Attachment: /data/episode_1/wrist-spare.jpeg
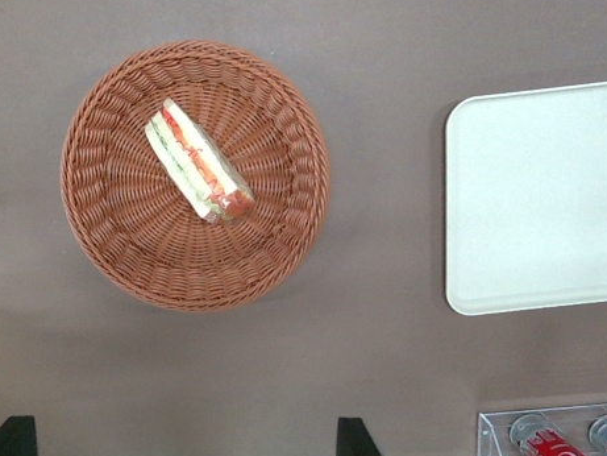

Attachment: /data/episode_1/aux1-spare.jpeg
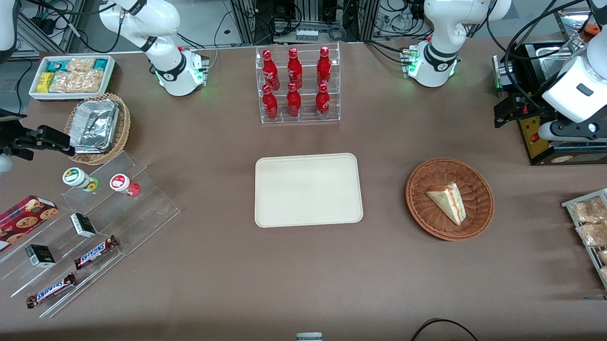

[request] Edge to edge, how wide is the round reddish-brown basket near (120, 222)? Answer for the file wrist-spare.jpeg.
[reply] Roughly 28.9 centimetres.
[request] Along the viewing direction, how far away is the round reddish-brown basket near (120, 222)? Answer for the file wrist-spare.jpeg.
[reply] That's 60.9 centimetres.
